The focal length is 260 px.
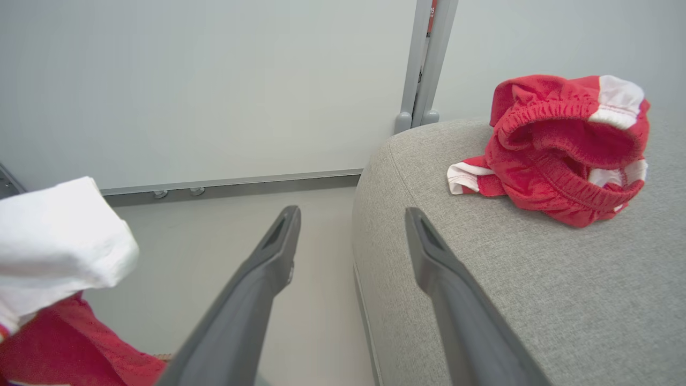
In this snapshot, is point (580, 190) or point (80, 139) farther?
point (80, 139)

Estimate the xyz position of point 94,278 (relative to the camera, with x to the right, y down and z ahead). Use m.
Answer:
(-0.133, 0.047, 0.136)

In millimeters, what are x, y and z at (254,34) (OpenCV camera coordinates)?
(-163, -293, 485)

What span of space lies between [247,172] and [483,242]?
1.969 ft

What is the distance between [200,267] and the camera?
0.583 m

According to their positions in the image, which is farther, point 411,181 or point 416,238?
point 411,181

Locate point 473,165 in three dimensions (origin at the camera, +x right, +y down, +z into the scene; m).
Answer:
(0.128, -0.025, 0.256)

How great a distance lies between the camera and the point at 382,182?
1.073ft

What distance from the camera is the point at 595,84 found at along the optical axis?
0.184 metres

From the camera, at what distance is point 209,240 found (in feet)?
2.092

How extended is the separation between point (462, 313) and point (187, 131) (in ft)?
2.194

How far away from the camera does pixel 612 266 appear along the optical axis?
17.6 centimetres

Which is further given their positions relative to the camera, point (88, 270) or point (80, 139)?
point (80, 139)

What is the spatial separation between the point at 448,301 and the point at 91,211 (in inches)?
7.01

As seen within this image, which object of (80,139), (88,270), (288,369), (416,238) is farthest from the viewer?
(80,139)

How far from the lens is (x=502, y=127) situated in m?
0.204

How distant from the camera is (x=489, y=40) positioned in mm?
547

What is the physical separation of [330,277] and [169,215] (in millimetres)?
476

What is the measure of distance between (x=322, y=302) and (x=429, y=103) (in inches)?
19.87

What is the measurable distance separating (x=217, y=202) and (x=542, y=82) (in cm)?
74.5

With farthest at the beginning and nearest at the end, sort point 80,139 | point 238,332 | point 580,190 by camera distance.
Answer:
point 80,139
point 580,190
point 238,332

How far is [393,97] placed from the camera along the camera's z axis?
0.603 meters

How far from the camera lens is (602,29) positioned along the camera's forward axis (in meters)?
0.552
